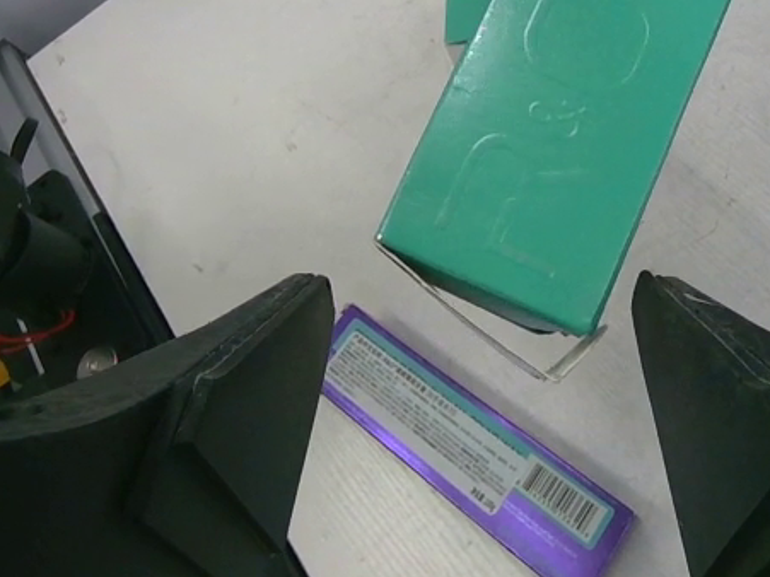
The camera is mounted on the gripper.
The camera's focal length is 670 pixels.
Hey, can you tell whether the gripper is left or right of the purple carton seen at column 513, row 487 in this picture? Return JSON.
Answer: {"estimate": "left"}
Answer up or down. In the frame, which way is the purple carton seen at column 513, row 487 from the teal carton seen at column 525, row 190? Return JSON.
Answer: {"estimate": "down"}
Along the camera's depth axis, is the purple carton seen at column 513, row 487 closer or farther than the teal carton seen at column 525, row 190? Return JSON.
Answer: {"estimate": "farther"}
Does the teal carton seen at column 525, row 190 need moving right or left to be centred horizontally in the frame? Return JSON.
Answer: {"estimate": "left"}
